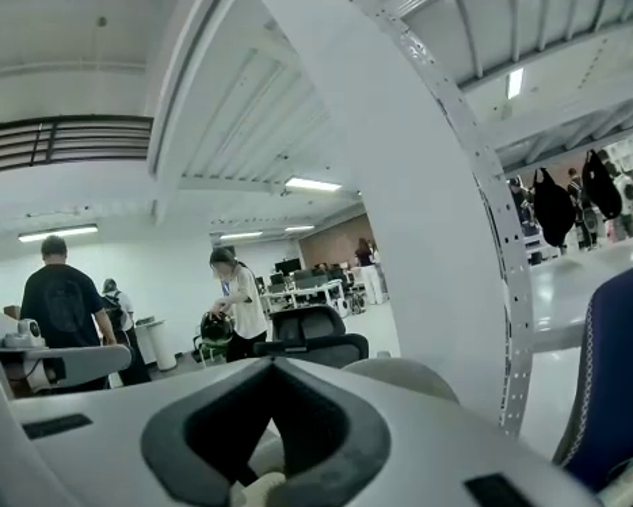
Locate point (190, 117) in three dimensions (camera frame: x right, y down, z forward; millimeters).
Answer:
(-956, -1118, 1267)

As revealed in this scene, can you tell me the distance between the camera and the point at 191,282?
3.172 metres

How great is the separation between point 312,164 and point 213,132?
1.801 meters

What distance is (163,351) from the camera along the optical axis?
2333 mm

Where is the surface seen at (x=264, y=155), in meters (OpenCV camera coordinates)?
(-0.669, -1.363, 2.602)

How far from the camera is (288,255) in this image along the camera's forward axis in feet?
19.414

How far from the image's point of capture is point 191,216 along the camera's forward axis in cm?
344.6

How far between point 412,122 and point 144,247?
383.9 cm

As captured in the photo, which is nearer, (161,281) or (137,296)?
(137,296)

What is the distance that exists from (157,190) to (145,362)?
261.3 centimetres

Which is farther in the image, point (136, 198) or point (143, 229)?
point (143, 229)

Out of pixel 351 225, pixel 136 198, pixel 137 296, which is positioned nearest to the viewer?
pixel 136 198

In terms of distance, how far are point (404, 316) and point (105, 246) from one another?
12.905 ft

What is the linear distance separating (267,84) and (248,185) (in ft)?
6.021

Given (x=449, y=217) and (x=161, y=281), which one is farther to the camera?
(x=161, y=281)

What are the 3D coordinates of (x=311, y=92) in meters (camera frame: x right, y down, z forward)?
(0.007, -1.601, 1.768)

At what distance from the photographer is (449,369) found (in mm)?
349

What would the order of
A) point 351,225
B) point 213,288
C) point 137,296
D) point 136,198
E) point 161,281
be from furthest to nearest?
point 351,225 > point 213,288 > point 161,281 > point 137,296 > point 136,198

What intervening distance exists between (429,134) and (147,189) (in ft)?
9.463

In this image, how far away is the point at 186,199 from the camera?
9.427ft

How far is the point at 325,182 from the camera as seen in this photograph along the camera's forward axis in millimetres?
3294

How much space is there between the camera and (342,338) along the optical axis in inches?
29.44

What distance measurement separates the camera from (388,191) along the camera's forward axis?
397 millimetres
